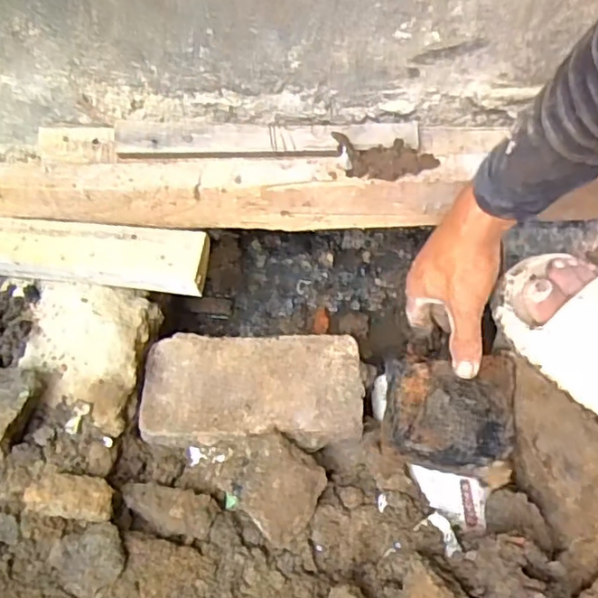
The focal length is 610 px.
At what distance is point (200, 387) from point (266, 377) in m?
0.066

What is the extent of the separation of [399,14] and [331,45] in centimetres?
7.0

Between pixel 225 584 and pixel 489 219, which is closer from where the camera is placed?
pixel 489 219

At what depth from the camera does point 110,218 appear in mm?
637

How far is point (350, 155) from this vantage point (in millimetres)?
582

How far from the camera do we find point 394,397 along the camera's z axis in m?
0.565

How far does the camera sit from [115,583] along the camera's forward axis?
1.709 feet

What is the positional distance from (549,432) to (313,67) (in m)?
0.415

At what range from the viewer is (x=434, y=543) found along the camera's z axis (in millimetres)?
516

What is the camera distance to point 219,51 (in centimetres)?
60.2

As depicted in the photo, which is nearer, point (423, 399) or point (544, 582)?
point (544, 582)

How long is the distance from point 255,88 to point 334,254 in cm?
27.8

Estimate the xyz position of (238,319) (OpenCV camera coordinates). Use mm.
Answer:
(-79, 27, 806)

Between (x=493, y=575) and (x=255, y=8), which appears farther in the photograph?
(x=255, y=8)

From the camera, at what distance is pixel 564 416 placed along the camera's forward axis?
552 mm

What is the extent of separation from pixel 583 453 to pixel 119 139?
541 millimetres

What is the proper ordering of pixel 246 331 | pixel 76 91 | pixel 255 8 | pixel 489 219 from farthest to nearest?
pixel 246 331 → pixel 76 91 → pixel 255 8 → pixel 489 219

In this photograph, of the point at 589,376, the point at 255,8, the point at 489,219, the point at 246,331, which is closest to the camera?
the point at 489,219

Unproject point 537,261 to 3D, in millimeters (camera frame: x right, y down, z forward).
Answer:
(211, -33, 541)

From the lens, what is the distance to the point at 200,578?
0.519m

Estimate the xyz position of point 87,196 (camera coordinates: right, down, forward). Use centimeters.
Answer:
(-21.2, -10.2, 61.2)

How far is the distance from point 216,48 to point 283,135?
105mm

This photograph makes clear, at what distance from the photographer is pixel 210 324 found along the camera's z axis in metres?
0.801
